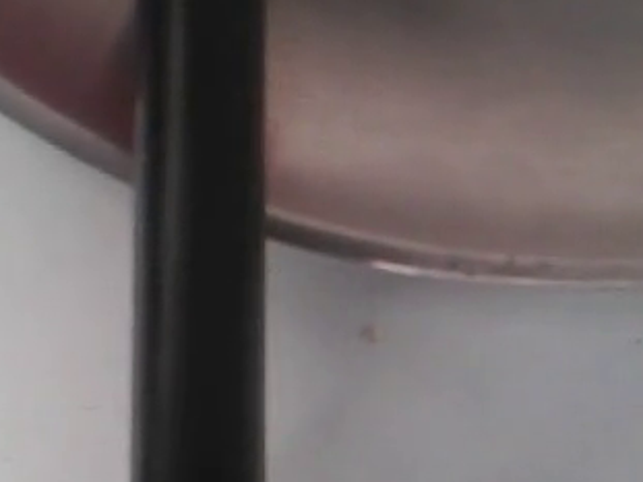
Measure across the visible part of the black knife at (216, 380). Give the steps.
Physical size ≈ 1.5 cm
Edges: (133, 380), (263, 380)
Size in the image = 263 - 133 = 130 px
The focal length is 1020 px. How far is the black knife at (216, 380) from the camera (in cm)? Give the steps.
Distance from the camera = focal length · physical size / size in the image = 1020 · 1.5 / 130 = 11.8 cm
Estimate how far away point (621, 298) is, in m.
0.15
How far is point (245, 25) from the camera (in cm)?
11.9
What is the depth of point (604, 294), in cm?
14.6
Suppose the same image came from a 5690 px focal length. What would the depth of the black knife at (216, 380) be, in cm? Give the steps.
Distance from the camera = focal length · physical size / size in the image = 5690 · 1.5 / 130 = 65.7 cm
